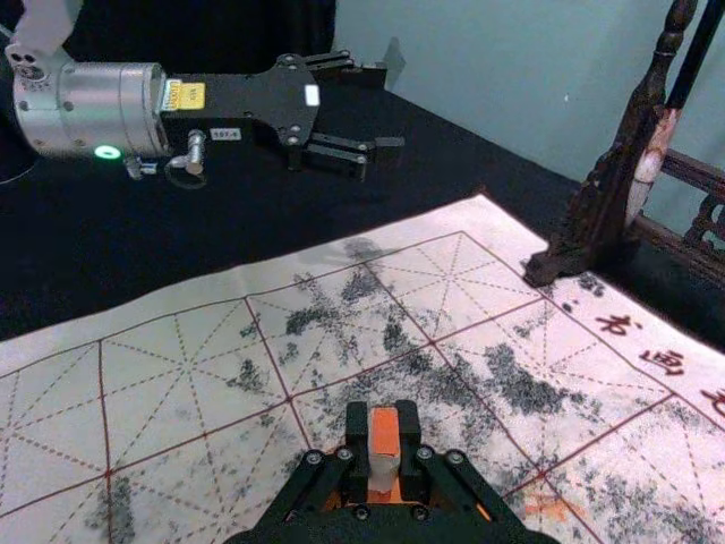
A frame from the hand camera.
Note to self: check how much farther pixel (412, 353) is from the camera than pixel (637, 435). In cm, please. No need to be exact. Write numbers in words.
five centimetres
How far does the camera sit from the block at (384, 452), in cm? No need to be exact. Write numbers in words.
fourteen centimetres
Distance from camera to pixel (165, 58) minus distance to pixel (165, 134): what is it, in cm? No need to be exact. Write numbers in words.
forty-six centimetres
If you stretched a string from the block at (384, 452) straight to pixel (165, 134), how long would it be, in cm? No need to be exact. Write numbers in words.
twenty-three centimetres
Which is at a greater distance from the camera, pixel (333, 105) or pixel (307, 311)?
pixel (333, 105)
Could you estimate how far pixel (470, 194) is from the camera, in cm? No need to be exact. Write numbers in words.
forty-four centimetres
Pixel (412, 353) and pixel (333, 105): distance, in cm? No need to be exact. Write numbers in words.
forty-nine centimetres
